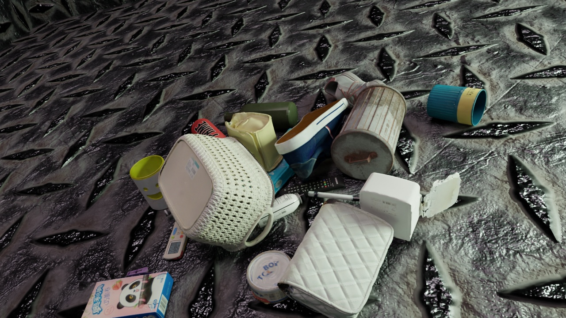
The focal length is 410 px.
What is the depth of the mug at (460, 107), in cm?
94.3
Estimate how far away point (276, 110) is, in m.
1.08
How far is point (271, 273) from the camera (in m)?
0.69
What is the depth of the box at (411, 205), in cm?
72.1
